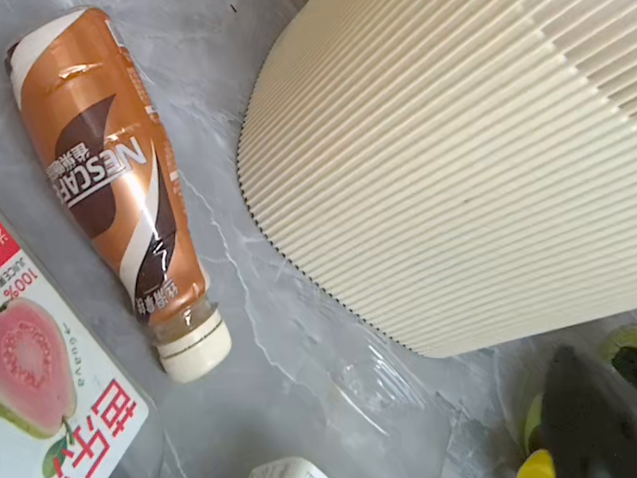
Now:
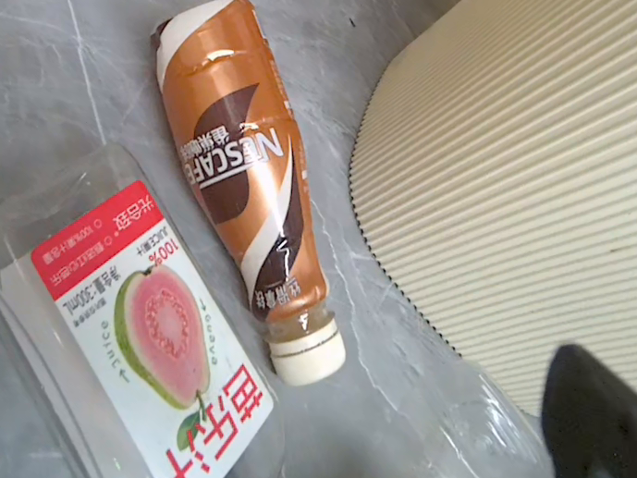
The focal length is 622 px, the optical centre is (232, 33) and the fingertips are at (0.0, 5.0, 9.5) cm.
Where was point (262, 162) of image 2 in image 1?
[126, 172]
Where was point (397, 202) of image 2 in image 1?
[281, 181]
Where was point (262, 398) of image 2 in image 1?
[135, 407]
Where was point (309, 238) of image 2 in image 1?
[185, 236]
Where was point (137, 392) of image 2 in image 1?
out of view
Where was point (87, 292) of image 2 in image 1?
out of view
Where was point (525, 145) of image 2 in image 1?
[383, 116]
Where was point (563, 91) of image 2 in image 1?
[405, 61]
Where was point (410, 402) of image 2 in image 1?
[308, 371]
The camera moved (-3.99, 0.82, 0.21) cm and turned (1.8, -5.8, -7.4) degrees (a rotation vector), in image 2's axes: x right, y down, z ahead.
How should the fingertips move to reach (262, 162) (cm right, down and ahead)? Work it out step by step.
Match in image 1: (126, 172)
Lens distortion: small
Without the rotation = (126, 172) rotated by (-1.8, 5.8, 7.4) degrees = (171, 180)
Parallax in x = 171 - 262 = -91 px
Pixels from centre = 171 - 232 = -61 px
Depth = (focal length × move right - pixels from centre × move ahead) / parallax = (622 × (-3.99) - (-61) × 0.21) / (-91) = (-2481.78 - (-12.81)) / (-91) = -2468.97 / (-91) = 27.1 cm
Right of the camera ≈ 1.3 cm
Down from the camera ≈ 5.3 cm
Offset = (right, down, depth) - fingertips = (1.3, 5.3, 27.1) - (0.0, 5.0, 9.5) = (1.3, 0.3, 17.6) cm
If I closed now, would that point be between the fingertips? no
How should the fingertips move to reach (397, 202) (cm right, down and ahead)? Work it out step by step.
Match in image 1: (281, 181)
Lens distortion: small
Without the rotation = (281, 181) rotated by (-1.8, 5.8, 7.4) degrees = (324, 213)
Parallax in x = 324 - 397 = -73 px
Pixels from centre = 324 - 232 = 92 px
Depth = (focal length × move right - pixels from centre × move ahead) / parallax = (622 × (-3.99) - 92 × 0.21) / (-73) = (-2481.78 - 19.32) / (-73) = -2501.1 / (-73) = 34.3 cm
Right of the camera ≈ 9.0 cm
Down from the camera ≈ 8.7 cm
Offset = (right, down, depth) - fingertips = (9.0, 8.7, 34.3) - (0.0, 5.0, 9.5) = (9.0, 3.7, 24.8) cm
If I closed now, would that point be between the fingertips? no
